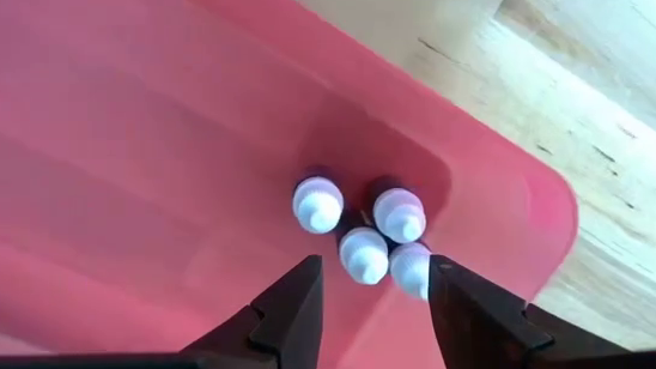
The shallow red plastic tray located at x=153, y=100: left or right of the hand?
left
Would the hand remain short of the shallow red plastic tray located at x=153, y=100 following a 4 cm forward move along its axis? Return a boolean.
true
